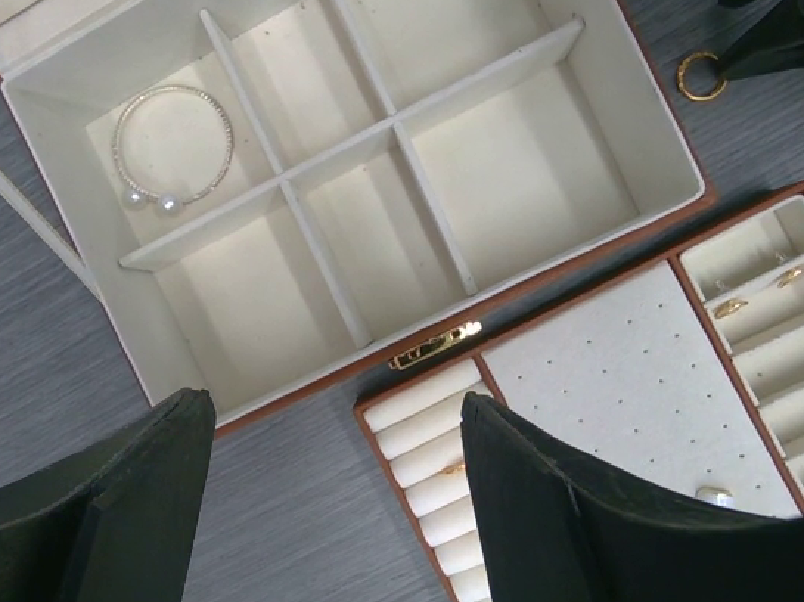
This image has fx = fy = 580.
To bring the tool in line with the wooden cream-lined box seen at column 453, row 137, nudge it right.
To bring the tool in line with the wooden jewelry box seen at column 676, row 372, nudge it right.
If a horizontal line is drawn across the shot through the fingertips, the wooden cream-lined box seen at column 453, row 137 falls above it.
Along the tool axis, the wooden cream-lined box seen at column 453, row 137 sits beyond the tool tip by 0.157 m.
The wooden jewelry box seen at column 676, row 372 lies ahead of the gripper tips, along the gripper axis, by 0.060 m.
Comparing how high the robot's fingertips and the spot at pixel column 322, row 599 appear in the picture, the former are higher.
